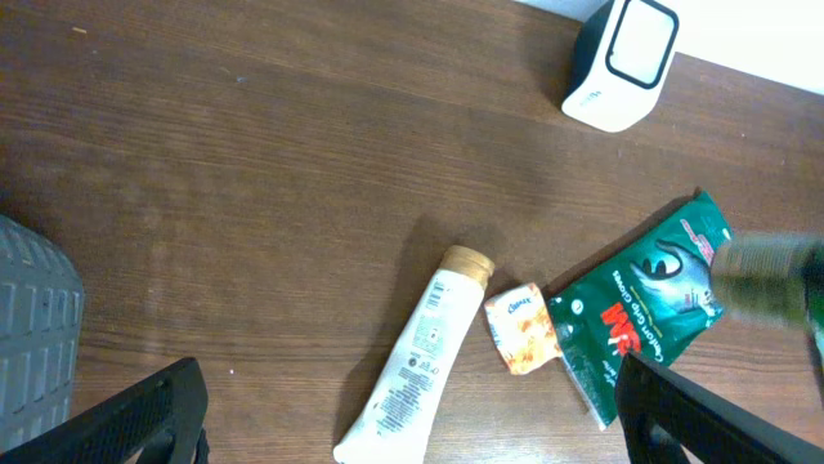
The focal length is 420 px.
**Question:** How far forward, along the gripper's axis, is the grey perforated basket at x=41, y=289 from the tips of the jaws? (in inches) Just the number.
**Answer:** 4.6

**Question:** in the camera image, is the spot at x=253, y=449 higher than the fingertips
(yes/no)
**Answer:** no

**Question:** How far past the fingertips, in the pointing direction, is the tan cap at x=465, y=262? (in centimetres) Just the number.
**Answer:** 25.1

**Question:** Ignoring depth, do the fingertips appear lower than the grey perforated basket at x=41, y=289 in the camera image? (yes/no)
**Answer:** yes

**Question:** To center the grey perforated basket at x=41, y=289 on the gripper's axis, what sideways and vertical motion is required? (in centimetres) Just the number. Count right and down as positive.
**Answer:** (-19.9, 5.3)

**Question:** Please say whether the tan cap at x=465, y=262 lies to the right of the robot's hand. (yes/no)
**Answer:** yes

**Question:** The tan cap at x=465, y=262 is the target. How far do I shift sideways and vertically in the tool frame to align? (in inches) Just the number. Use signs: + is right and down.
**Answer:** (1.8, 4.5)

